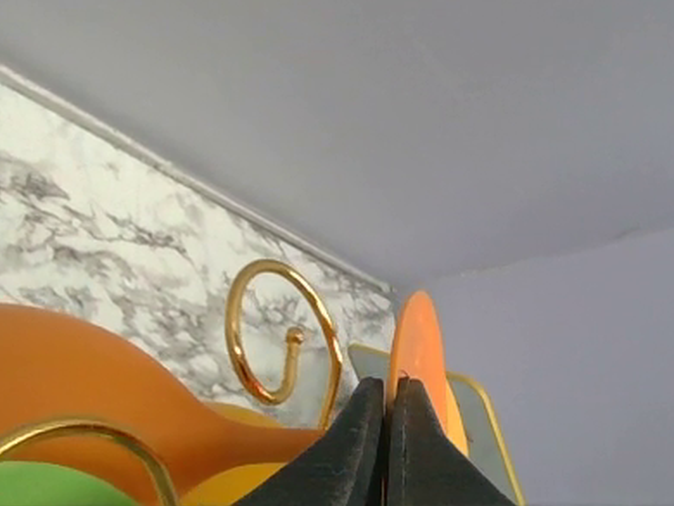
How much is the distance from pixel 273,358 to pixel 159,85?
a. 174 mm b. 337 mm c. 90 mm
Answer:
b
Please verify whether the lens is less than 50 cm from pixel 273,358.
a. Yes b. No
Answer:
b
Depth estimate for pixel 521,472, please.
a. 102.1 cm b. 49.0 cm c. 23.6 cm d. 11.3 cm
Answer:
a
